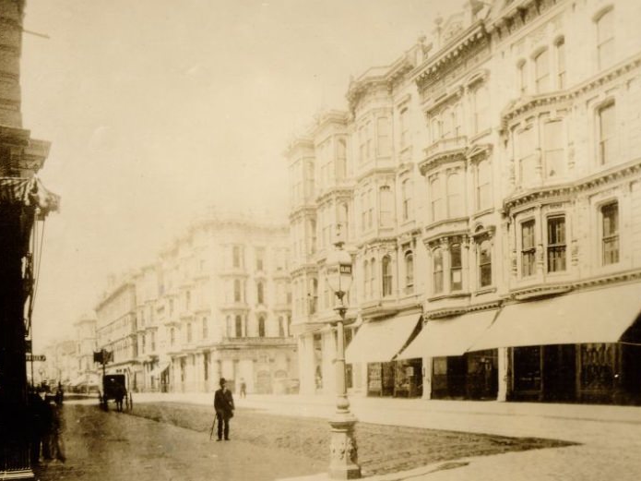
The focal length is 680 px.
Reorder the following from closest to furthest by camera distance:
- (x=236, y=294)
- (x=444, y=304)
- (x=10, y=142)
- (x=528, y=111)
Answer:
(x=10, y=142) → (x=528, y=111) → (x=444, y=304) → (x=236, y=294)

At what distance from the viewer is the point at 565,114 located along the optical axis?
15.4 meters

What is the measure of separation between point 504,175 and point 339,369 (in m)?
10.7

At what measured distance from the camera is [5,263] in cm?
749

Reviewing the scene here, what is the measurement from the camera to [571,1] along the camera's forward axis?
15.6m

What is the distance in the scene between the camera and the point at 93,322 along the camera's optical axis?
12378mm

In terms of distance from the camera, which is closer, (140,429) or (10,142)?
(10,142)

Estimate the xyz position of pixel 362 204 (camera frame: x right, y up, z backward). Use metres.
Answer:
(1.55, 1.32, -25.05)

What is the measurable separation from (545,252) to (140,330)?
10.6 meters

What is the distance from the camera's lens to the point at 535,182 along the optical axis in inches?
661

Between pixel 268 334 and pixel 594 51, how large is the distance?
22.4 metres

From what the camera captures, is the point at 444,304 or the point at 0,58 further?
the point at 444,304

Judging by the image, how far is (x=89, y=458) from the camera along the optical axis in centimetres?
1143

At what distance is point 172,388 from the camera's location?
25.1 m

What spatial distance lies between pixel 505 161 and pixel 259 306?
11888 mm

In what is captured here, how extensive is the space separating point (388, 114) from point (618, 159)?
11.2 m

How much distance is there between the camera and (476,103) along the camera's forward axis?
19373 mm

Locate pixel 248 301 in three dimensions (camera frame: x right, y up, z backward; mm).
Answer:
(-3005, -2541, -28232)

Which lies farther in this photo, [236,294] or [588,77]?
[236,294]

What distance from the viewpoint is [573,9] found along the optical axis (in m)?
15.6

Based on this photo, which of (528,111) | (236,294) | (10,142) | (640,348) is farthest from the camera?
(236,294)

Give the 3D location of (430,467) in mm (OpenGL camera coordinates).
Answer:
(1589, -3292, -9921)

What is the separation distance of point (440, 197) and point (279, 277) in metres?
12.4
